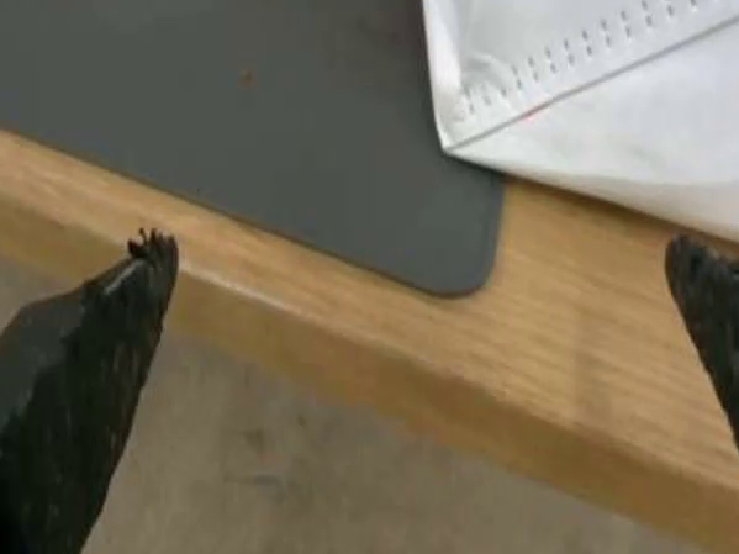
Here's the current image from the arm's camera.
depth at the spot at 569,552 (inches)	33
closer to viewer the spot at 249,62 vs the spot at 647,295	spot at 647,295
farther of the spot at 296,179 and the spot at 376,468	spot at 376,468
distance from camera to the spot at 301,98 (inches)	8
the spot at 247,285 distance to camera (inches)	6
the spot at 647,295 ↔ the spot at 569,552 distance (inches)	30
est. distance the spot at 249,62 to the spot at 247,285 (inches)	3
